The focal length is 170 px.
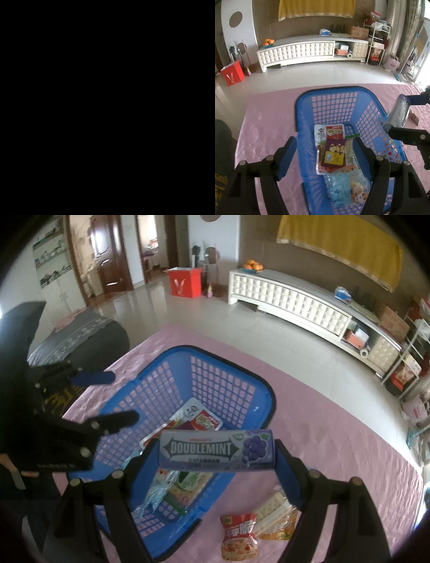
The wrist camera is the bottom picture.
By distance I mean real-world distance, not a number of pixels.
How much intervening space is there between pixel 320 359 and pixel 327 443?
41.94 inches

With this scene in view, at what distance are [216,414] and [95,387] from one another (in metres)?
0.335

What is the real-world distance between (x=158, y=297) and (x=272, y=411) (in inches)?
89.10

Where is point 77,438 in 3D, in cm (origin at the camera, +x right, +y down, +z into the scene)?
(-9.4, 2.8, 8.0)

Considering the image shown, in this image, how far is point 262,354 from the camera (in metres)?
1.106

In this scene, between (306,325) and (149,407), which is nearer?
(149,407)

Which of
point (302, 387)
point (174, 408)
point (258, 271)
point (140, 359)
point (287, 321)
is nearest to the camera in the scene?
point (174, 408)

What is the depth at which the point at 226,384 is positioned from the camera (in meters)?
0.247

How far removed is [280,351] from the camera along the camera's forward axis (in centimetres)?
112.2

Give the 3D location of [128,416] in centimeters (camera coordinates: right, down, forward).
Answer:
(-7.8, 1.8, 13.1)

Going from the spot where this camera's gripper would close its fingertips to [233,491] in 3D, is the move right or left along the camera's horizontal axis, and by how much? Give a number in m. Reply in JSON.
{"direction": "right", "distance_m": 0.027}

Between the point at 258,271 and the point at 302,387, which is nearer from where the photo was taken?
the point at 302,387

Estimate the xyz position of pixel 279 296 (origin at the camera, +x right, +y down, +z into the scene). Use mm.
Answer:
(559, -889, 1172)

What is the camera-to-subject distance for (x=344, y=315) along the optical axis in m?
0.906

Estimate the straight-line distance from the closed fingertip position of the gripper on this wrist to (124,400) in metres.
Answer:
0.154

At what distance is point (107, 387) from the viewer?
35.9 centimetres

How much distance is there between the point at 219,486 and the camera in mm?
137

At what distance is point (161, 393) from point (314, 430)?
0.309 meters

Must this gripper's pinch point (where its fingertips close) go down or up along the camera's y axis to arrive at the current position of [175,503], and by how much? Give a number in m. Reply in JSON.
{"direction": "down", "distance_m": 0.134}

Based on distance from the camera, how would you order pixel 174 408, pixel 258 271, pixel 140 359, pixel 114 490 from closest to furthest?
pixel 114 490 → pixel 174 408 → pixel 140 359 → pixel 258 271

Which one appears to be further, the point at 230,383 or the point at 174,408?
the point at 174,408

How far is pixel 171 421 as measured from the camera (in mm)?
299

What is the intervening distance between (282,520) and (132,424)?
26.5 centimetres

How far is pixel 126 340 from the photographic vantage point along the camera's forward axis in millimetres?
661

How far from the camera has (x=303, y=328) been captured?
130.4 cm

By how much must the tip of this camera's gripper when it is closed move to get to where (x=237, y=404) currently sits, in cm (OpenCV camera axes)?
(3.4, -2.4, 13.1)

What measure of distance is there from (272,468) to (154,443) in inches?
3.01
